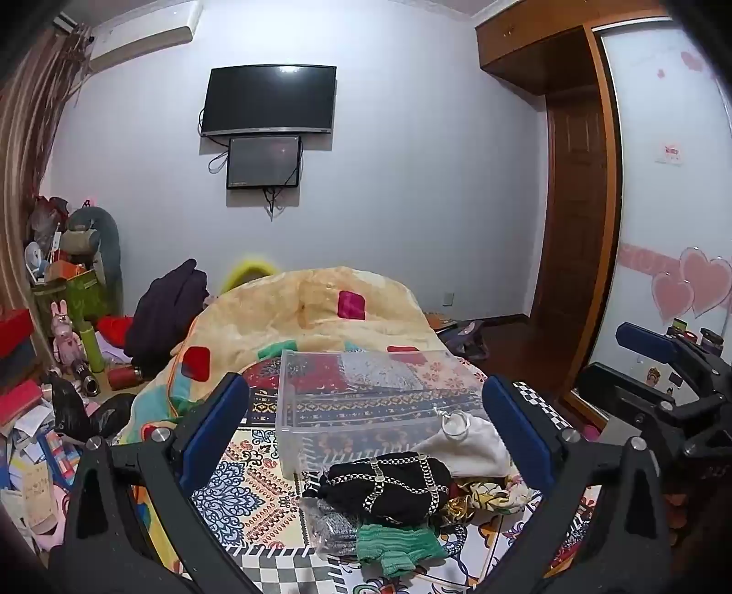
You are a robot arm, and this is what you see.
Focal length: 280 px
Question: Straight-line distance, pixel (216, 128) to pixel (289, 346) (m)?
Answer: 1.297

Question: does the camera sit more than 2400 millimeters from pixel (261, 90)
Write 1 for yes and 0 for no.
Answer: 0

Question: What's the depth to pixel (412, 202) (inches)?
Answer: 65.8

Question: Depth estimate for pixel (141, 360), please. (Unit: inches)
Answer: 25.4

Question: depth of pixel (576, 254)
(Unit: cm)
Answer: 165.0

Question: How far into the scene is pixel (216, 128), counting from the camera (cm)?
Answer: 115.0

